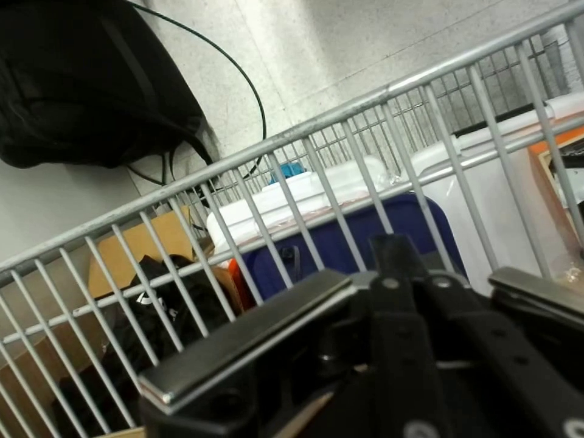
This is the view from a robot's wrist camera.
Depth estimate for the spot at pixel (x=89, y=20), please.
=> 29.2 inches.
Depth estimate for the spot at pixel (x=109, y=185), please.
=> 35.6 inches.
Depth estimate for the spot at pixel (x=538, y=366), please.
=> 3.4 inches.
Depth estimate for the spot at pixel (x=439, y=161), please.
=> 23.1 inches.
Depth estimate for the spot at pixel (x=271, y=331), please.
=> 4.3 inches.
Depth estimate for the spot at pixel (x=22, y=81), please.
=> 23.9 inches.
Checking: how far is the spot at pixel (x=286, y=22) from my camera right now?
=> 34.9 inches.
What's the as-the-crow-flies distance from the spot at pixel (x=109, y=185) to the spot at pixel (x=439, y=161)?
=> 25.2 inches.
